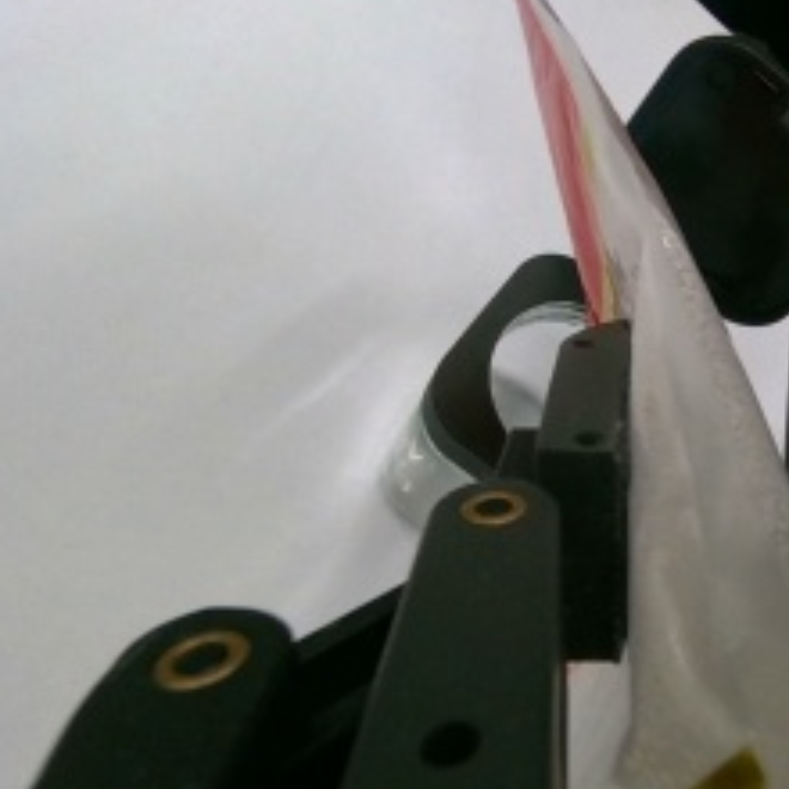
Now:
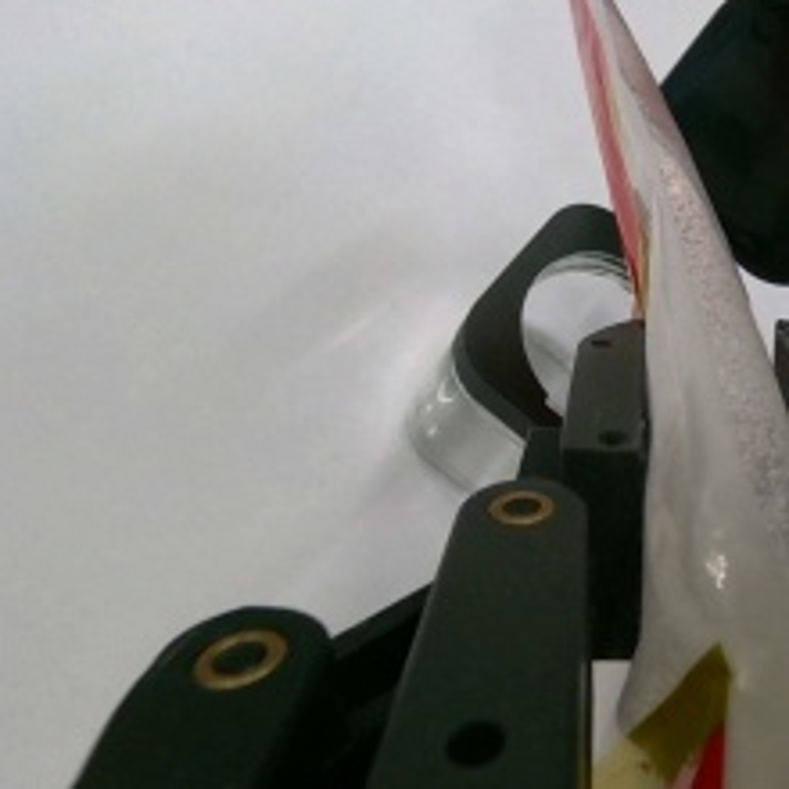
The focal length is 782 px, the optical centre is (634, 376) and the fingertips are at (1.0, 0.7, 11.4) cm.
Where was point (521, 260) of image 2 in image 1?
[490, 310]
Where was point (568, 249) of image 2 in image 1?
[536, 299]
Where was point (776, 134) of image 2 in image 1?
[734, 179]
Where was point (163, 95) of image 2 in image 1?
[129, 156]
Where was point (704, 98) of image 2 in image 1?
[664, 143]
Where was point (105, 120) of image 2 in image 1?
[71, 184]
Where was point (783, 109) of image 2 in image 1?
[739, 154]
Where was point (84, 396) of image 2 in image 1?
[53, 465]
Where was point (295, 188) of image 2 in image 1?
[263, 245]
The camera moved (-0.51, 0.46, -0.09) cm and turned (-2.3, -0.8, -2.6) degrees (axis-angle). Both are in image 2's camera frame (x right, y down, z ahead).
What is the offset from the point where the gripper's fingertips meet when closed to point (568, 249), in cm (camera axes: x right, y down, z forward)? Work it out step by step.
Match in image 1: (536, 299)
Lens distortion: small
Corrected for the turn = (536, 299) rotated by (2.3, 0.8, 2.6) degrees = (551, 263)
Disparity in x = 551 - 568 = -17 px
Pixels from centre = 551 - 634 = -83 px
Depth = (focal length × move right - pixels from centre × move ahead) / disparity = (782 × (-0.51) - (-83) × (-0.09)) / (-17) = (-398.82 - 7.47) / (-17) = -406.29 / (-17) = 23.9 cm
Right of the camera = (x - centre x) × depth / focal length = (568 - 634) × 23.9 / 782 = -2.0 cm
Down from the camera = (y - centre y) × depth / focal length = (249 - 376) × 23.9 / 782 = -3.9 cm
From the fingertips = (right, down, depth) - fingertips = (-2.0, -3.9, 23.9) - (1.0, 0.7, 11.4) = (-3.0, -4.6, 12.5) cm
Between the fingers? no
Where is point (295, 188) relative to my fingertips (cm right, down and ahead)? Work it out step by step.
Match in image 1: (263, 245)
Lens distortion: small
Corrected for the turn = (263, 245) rotated by (2.3, 0.8, 2.6) degrees = (280, 197)
Disparity in x = 280 - 295 = -15 px
Pixels from centre = 280 - 634 = -354 px
Depth = (focal length × move right - pixels from centre × move ahead) / disparity = (782 × (-0.51) - (-354) × (-0.09)) / (-15) = (-398.82 - 31.86) / (-15) = -430.68 / (-15) = 28.7 cm
Right of the camera = (x - centre x) × depth / focal length = (295 - 634) × 28.7 / 782 = -12.4 cm
Down from the camera = (y - centre y) × depth / focal length = (188 - 376) × 28.7 / 782 = -6.9 cm
From the fingertips = (right, down, depth) - fingertips = (-12.4, -6.9, 28.7) - (1.0, 0.7, 11.4) = (-13.4, -7.6, 17.3) cm
Between the fingers? no
